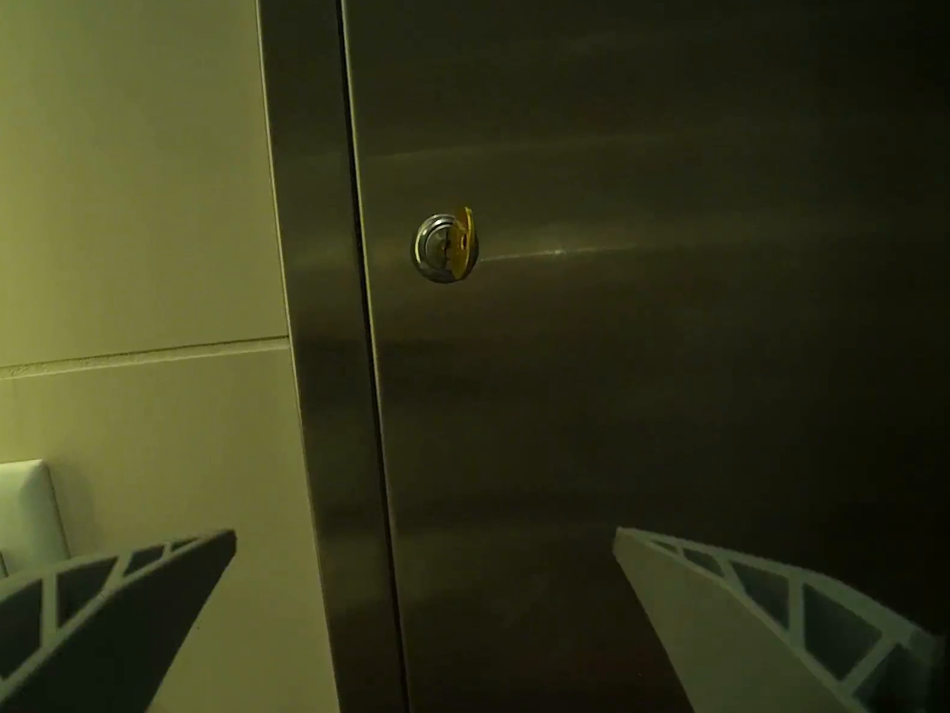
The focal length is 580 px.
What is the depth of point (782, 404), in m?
0.233
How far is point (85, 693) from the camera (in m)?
0.071
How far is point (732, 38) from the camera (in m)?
0.200
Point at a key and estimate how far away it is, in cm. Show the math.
Location: (461, 245)
Opposite edges: (462, 207), (462, 279)
Size in the image = 279 - 207 = 72 px
Actual size ~ 2.4 cm
Depth = focal length * actual size / size in the image = 580 * 2.4 / 72 = 19.3 cm
